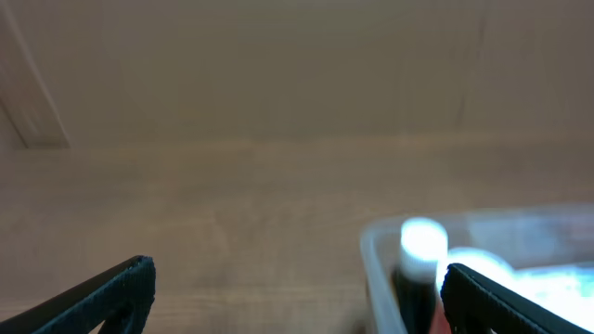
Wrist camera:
Is it a move to the right to line the TCP up with the container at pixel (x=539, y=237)? Yep
Compute the distance along the gripper's forward axis from the finger tips to the container. Report lengths in inches. Still 4.7 inches.
